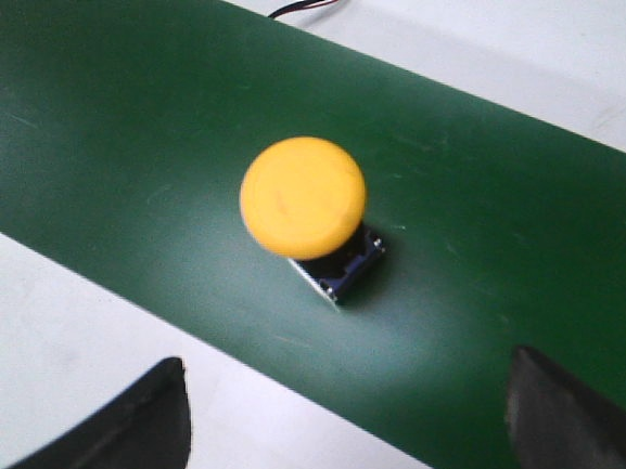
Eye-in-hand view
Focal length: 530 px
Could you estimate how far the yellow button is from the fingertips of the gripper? Roughly 5.3cm.
